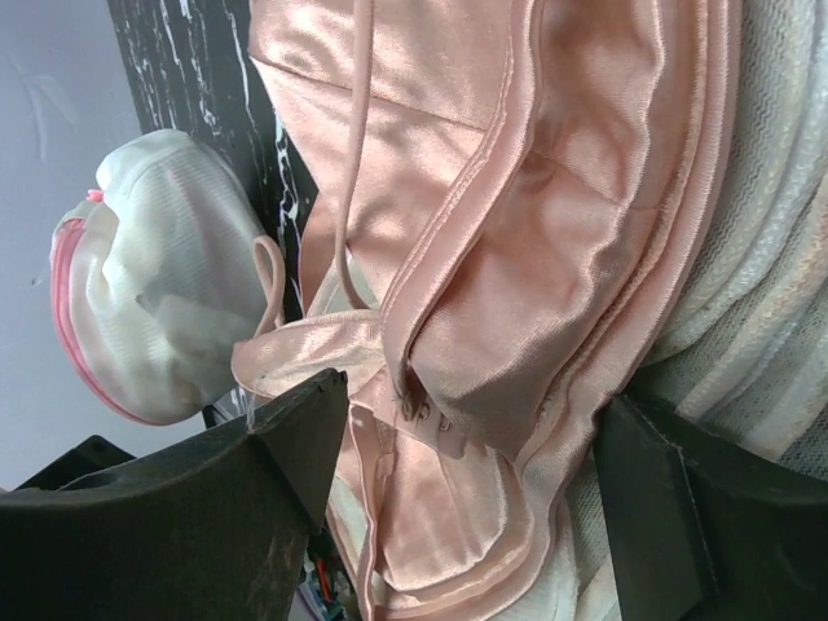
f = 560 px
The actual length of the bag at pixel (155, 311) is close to 170 millimetres.
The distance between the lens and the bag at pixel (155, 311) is 289 millimetres.
